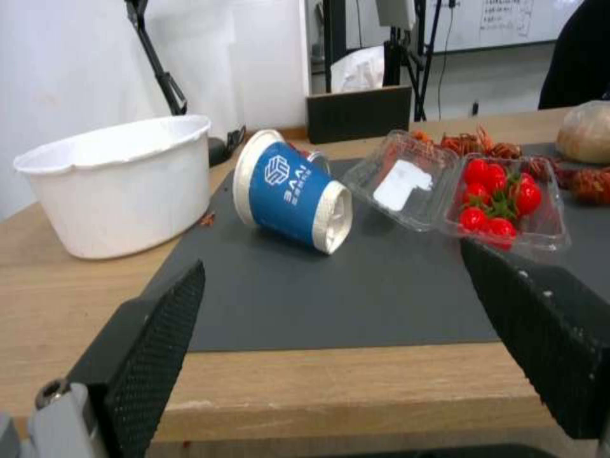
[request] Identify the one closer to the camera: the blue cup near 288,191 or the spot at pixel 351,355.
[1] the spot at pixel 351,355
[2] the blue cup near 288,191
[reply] [1] the spot at pixel 351,355
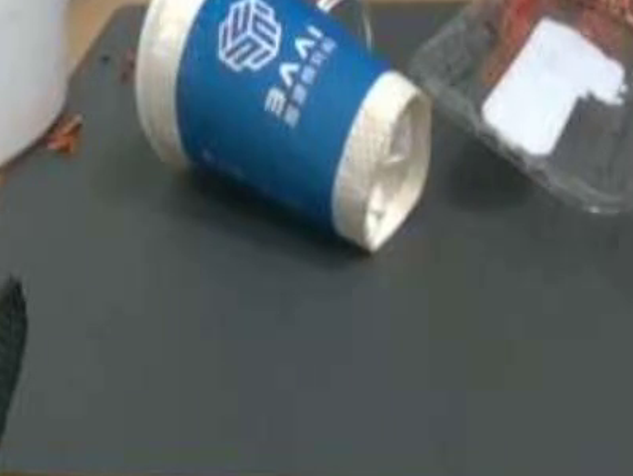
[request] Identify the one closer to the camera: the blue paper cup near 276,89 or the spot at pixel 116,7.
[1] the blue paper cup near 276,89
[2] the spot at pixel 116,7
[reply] [1] the blue paper cup near 276,89
